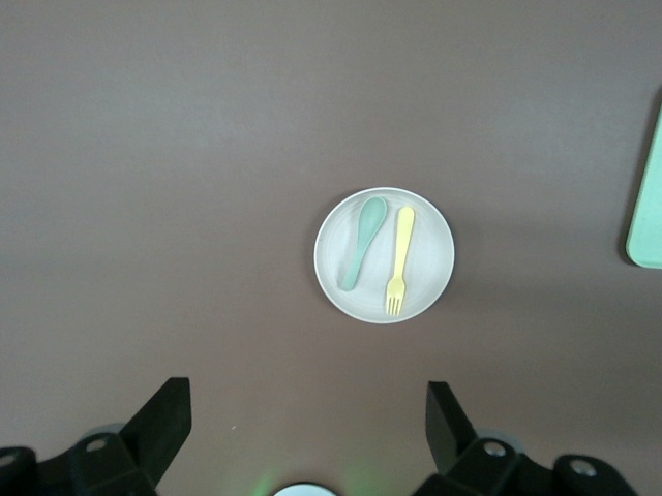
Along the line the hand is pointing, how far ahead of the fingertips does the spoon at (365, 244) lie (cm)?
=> 42.3 cm
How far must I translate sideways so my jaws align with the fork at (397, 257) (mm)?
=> 102 mm to the right
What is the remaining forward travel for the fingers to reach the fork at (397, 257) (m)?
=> 0.426 m
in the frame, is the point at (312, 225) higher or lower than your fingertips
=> Higher
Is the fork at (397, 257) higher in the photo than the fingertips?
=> Yes
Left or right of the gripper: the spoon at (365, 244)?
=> Right
